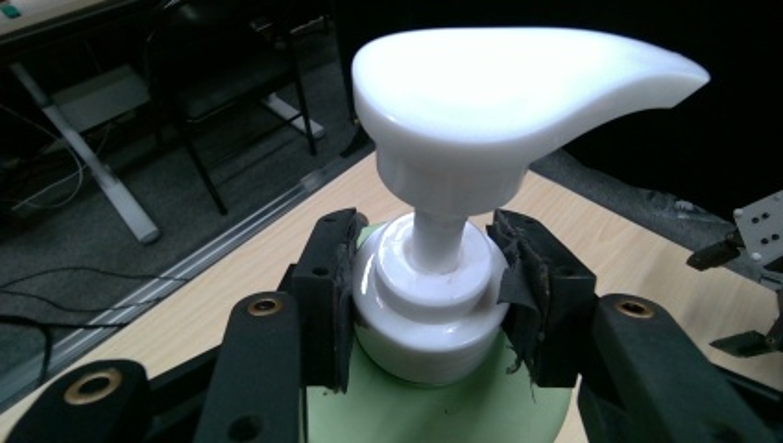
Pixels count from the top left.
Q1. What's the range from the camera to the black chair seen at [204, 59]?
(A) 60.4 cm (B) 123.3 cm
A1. B

